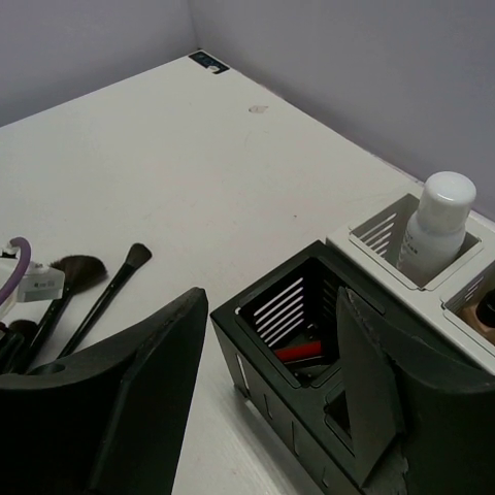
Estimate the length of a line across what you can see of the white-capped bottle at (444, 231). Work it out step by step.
True size ≈ 4.2 cm
Edges: (411, 217), (463, 240)
Apparent size = √((463 − 411)² + (240 − 217)²) = 57 px
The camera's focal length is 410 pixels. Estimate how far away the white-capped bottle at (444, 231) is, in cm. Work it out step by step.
Distance = focal length × true size ÷ apparent size = 410 × 4.2 ÷ 57 = 30.2 cm
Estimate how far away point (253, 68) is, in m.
0.768
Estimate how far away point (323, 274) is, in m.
0.321
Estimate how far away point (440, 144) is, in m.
0.525
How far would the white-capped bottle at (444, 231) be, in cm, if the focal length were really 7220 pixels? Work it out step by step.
Distance = focal length × true size ÷ apparent size = 7220 × 4.2 ÷ 57 = 532.0 cm
